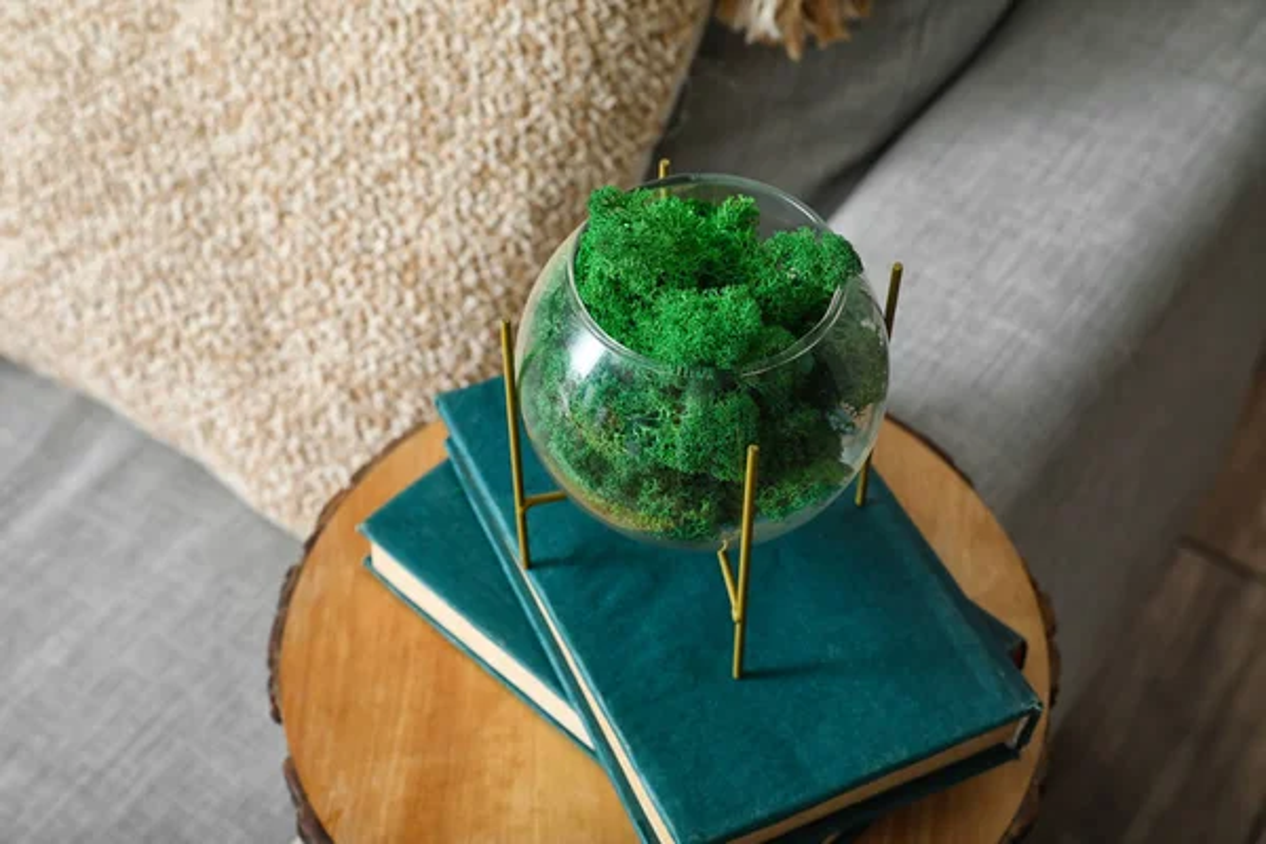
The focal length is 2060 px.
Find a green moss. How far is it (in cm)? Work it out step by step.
Pixel: (712, 336)
Endpoints: (695, 201), (703, 534)
Size in pixels = √((703 - 695)² + (534 - 201)²) = 333 px
Actual size ≈ 12.5 cm
Distance = focal length · actual size / size in pixels = 2060 · 12.5 / 333 = 77.3 cm
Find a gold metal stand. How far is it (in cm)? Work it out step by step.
Pixel: (547, 499)
Endpoints: (509, 423), (745, 587)
Size in pixels = √((745 - 509)² + (587 - 423)²) = 287 px
Actual size ≈ 12.0 cm
Distance = focal length · actual size / size in pixels = 2060 · 12.0 / 287 = 86.1 cm
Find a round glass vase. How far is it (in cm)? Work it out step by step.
Pixel: (701, 412)
Endpoints: (520, 408), (883, 399)
Size in pixels = √((883 - 520)² + (408 - 399)²) = 363 px
Actual size ≈ 13.8 cm
Distance = focal length · actual size / size in pixels = 2060 · 13.8 / 363 = 78.3 cm
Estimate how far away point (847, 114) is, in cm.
117.1
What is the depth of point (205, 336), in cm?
114.5
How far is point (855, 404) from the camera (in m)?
0.795
